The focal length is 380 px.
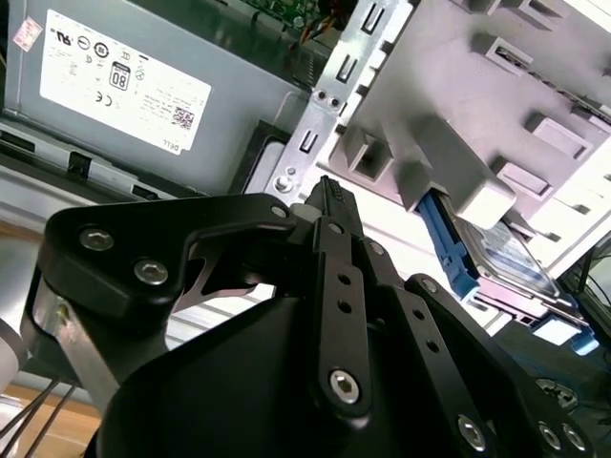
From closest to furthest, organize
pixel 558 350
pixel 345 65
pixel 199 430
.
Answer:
pixel 199 430
pixel 345 65
pixel 558 350

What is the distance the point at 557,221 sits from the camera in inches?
15.71

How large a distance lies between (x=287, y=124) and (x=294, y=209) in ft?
0.239

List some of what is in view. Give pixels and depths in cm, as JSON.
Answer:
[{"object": "fixture", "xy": [449, 114], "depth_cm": 33.6}, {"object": "disk", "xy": [511, 260], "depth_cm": 28.6}]

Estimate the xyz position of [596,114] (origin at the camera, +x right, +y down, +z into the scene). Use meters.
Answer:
(0.241, -0.092, 0.308)

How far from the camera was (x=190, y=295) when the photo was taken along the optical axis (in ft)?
0.311

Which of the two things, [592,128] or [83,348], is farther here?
[592,128]

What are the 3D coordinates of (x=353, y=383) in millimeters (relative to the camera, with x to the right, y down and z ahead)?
(9, 27, 66)

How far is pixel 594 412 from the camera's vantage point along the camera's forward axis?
189.6 cm

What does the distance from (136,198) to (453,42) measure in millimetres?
270

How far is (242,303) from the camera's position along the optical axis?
46.6 centimetres

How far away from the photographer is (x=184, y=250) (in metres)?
0.084

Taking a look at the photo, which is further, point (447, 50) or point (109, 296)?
point (447, 50)

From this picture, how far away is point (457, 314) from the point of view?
10.8 centimetres

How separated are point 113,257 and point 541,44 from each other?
35.7cm

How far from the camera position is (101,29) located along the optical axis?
171 mm

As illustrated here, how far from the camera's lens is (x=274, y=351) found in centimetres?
7.4

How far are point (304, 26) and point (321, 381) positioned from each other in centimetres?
29.4
